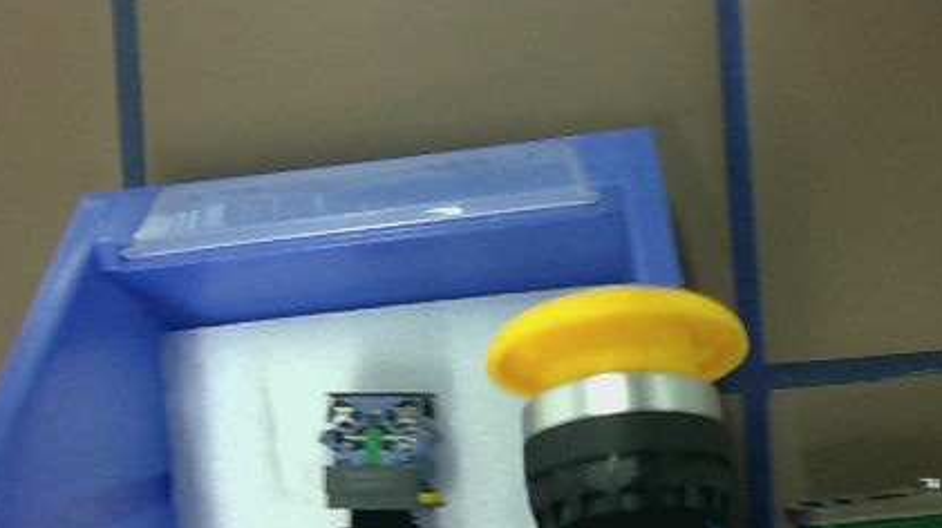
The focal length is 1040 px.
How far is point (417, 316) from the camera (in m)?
0.385
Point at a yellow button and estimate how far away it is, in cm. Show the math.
Location: (611, 330)
Edge pixels: (492, 349), (741, 325)
Size in pixels = √((741 − 492)² + (349 − 325)²) = 250 px
Real size ≈ 3.9 cm
Depth = focal length × real size ÷ size in pixels = 1040 × 3.9 ÷ 250 = 16.2 cm
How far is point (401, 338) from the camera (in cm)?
38.5
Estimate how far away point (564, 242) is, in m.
0.360
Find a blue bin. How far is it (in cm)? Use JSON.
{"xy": [59, 520], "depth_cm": 31.3}
